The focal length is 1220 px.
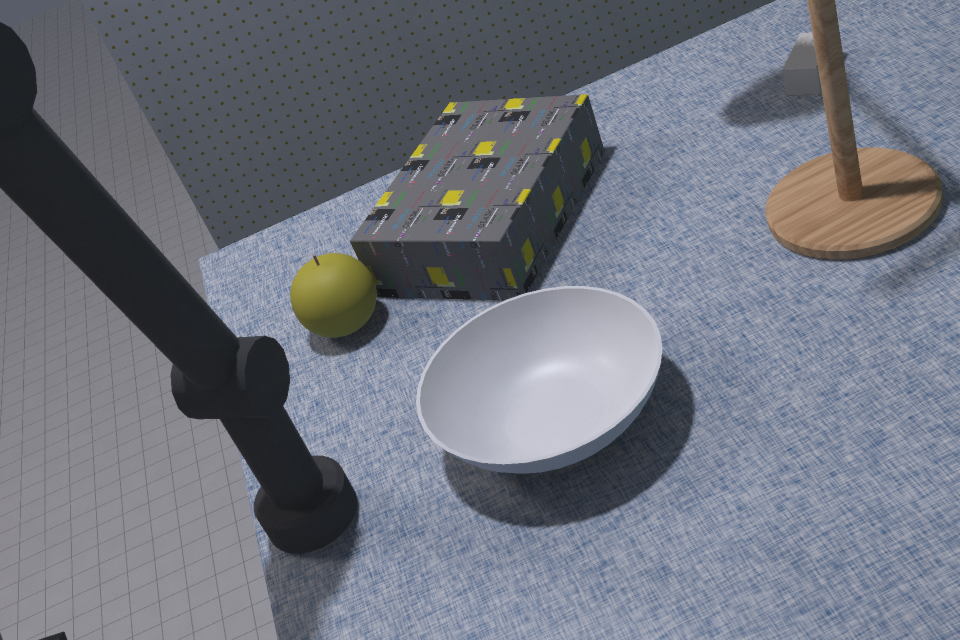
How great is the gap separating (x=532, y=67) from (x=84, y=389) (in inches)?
68.31

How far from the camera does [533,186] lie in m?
1.05

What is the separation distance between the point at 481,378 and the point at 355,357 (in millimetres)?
150

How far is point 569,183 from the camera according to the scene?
1113 millimetres

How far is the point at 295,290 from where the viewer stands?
1.05 m

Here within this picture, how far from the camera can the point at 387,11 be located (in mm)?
1461

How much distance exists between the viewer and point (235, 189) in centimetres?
152.6

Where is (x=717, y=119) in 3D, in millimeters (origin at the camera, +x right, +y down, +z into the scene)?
(226, -191, 1162)

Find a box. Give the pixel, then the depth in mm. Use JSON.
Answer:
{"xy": [802, 68], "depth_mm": 1129}

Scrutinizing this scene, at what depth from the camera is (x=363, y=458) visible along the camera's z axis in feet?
3.12

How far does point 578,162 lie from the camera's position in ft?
3.70

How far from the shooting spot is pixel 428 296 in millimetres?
1084

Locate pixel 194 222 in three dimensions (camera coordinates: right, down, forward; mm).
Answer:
(-782, -267, 3348)

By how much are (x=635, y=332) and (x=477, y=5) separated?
0.71 metres

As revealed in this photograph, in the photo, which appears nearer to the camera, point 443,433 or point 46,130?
point 46,130

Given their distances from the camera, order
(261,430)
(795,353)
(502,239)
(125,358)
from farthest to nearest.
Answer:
(125,358)
(502,239)
(795,353)
(261,430)

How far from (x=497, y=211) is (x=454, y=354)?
152 millimetres

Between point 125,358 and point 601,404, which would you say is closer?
point 601,404
